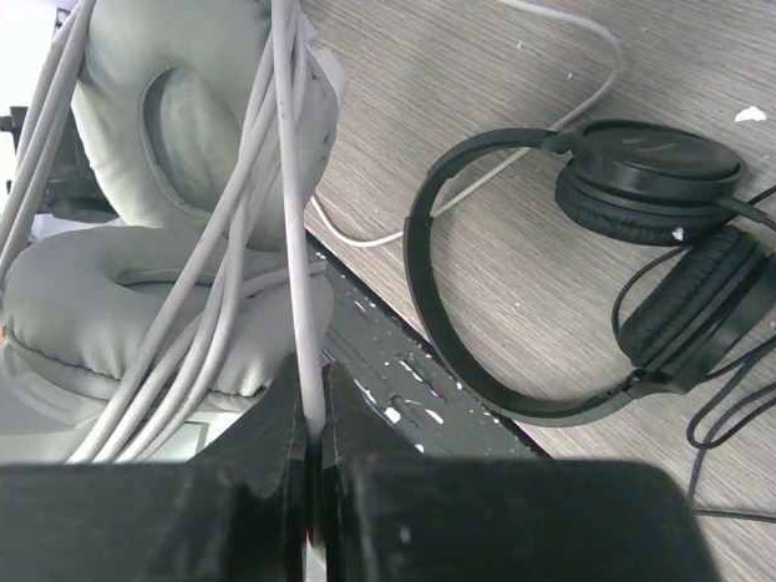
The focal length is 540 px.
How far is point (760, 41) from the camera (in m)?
0.228
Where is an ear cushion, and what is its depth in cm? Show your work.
Position in the image: (701, 273)
Endpoints: (666, 276), (701, 308)
Size in the image = sqrt((701 - 666)**2 + (308 - 276)**2) = 47 px
True size ~ 1.7 cm
Depth = focal length * true size / size in the image = 540 * 1.7 / 47 = 19.5 cm
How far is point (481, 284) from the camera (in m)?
0.324
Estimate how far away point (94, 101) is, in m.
0.186
